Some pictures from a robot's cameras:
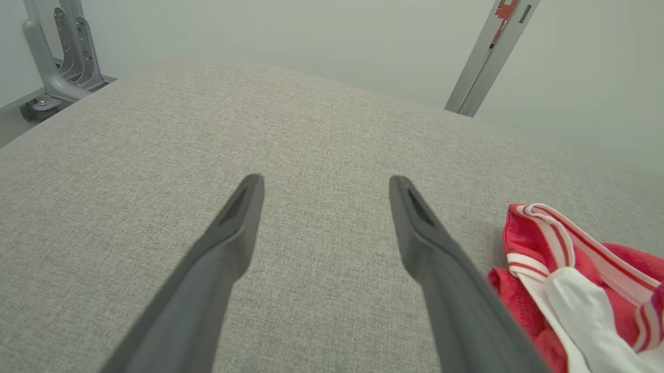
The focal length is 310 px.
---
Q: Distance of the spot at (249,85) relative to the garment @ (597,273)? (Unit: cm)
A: 37.6 cm
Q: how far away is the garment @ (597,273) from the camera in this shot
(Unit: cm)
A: 21.0 cm
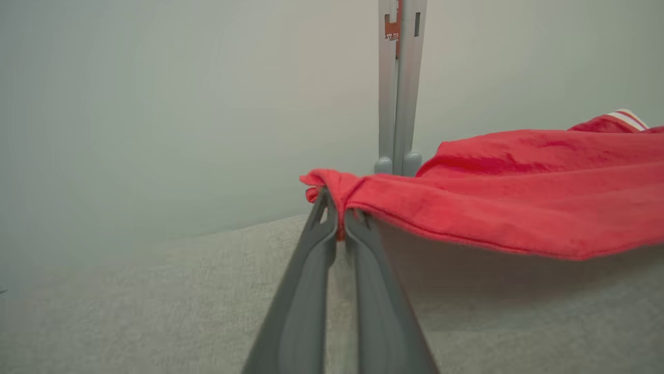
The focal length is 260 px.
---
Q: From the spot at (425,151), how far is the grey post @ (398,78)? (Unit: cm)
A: 17.1 cm
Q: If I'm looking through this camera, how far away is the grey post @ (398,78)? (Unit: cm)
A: 44.8 cm
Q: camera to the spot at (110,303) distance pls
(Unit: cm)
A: 17.7 cm
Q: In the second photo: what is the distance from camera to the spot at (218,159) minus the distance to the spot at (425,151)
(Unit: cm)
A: -7.3 cm
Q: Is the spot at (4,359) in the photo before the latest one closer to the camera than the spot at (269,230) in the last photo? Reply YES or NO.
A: YES
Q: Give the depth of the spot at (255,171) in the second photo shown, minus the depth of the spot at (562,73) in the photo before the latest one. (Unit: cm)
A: -15.9 cm
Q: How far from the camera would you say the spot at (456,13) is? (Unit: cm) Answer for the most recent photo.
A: 39.7 cm
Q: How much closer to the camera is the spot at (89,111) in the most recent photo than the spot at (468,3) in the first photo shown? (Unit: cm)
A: 21.6 cm
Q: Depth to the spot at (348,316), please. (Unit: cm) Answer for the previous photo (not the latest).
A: 19.3 cm
